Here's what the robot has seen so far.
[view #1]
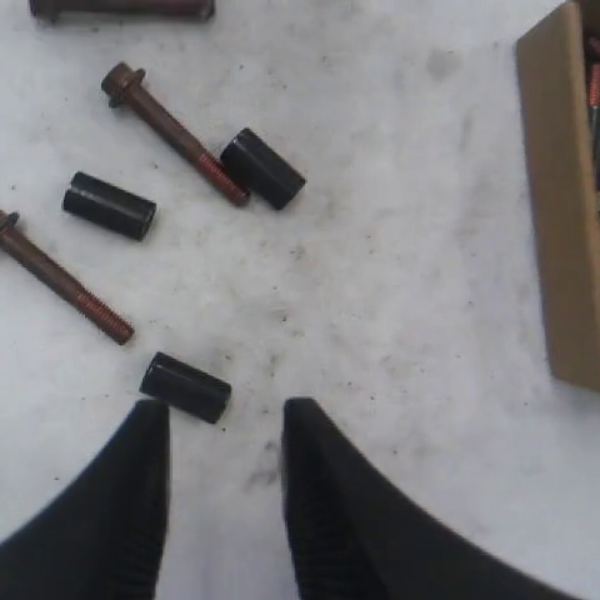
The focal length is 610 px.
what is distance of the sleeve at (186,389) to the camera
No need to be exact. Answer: about 24 cm
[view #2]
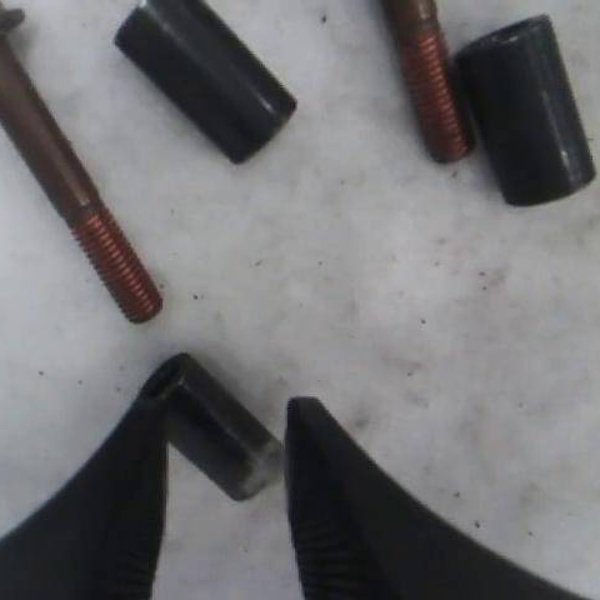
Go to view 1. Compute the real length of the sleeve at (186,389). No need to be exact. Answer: about 3 cm
